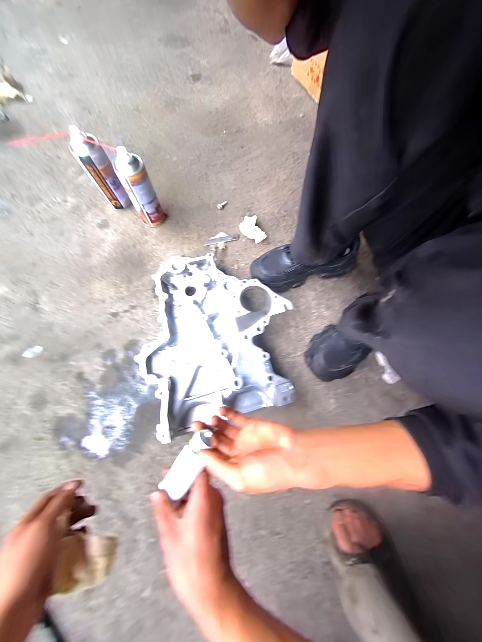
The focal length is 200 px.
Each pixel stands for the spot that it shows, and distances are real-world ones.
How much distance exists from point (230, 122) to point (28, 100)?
26.91 inches

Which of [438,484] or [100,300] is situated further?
[100,300]

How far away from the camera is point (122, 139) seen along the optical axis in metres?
0.66

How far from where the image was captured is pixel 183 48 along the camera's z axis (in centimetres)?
79.2

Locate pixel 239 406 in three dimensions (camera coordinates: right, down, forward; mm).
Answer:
(-4, 200, 472)

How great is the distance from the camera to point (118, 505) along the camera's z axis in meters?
0.43

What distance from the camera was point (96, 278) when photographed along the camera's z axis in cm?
54.8

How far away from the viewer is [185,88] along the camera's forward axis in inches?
29.30

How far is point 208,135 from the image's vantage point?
2.262ft

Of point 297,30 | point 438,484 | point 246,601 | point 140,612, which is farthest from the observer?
point 140,612

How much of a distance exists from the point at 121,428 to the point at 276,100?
116.4 centimetres

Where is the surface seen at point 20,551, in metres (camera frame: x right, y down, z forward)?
(-0.247, 0.259, 0.227)

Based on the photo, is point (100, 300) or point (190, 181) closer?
point (100, 300)

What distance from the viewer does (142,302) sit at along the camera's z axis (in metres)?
0.54

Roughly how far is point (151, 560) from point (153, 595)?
5.6 cm

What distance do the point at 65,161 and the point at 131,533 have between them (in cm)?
102.9

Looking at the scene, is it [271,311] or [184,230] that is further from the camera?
[184,230]

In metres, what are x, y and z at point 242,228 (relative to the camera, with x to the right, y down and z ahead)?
(0.006, -0.267, 0.583)

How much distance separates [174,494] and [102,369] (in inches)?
13.68

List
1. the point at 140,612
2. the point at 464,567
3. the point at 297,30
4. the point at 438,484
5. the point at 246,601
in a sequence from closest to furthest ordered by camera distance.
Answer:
the point at 297,30
the point at 246,601
the point at 438,484
the point at 140,612
the point at 464,567

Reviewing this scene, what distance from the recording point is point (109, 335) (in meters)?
0.51

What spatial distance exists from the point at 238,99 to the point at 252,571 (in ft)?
4.50

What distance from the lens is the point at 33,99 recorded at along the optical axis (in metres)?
0.68
